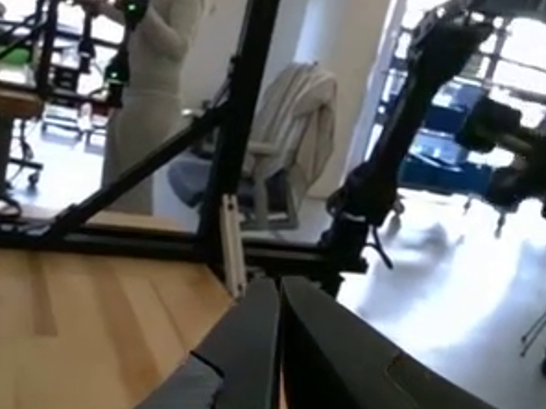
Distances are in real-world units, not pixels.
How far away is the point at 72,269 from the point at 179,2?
1.536m

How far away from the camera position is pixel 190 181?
2.889m

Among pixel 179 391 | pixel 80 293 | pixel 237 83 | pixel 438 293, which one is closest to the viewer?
pixel 179 391

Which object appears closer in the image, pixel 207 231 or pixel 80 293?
pixel 80 293

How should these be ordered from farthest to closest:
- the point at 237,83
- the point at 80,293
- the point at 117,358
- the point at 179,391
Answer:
the point at 237,83 → the point at 80,293 → the point at 117,358 → the point at 179,391

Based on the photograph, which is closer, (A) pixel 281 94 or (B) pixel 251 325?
(B) pixel 251 325

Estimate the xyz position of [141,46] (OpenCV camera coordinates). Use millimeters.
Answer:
(-466, -553, 2062)

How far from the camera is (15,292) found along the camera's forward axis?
2.093 ft

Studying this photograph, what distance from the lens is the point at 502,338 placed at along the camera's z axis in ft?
10.917

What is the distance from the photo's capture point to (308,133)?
114.86 inches

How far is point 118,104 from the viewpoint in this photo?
2.163m

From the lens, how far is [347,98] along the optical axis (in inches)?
181.26

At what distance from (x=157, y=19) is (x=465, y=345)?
2.218 meters

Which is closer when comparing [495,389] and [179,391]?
[179,391]

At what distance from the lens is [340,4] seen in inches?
176.85

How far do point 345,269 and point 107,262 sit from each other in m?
0.411

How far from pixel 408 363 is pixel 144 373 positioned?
1.710ft

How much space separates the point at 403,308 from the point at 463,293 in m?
0.671

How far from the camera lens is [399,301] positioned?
11.405ft

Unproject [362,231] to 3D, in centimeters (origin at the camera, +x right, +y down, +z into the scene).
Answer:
(14.2, 4.4, 98.9)

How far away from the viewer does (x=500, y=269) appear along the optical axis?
14.752ft

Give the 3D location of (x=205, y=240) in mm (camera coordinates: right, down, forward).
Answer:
(-100, 52, 865)

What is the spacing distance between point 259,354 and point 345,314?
2.0cm
